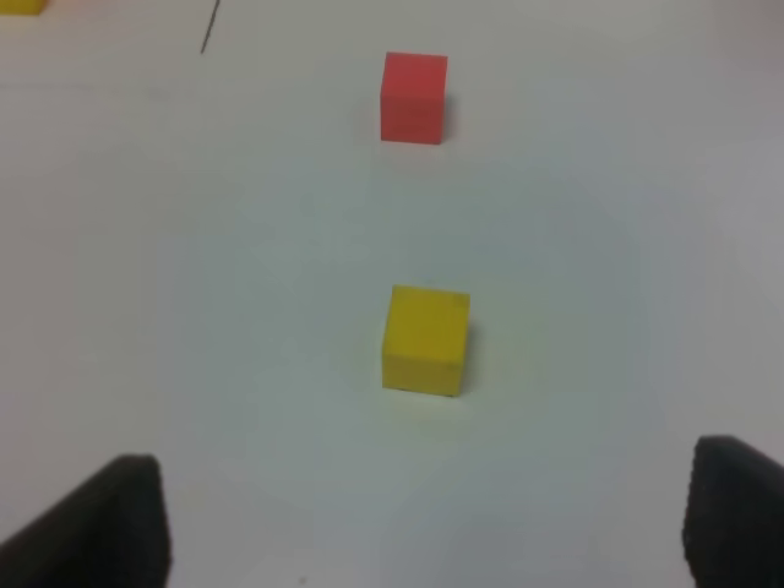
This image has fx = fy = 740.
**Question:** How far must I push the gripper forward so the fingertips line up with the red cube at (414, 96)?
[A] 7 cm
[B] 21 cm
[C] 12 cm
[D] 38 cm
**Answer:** D

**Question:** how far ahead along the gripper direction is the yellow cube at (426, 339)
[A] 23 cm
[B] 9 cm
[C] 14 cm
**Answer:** A

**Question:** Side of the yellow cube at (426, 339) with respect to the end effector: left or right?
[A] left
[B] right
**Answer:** B

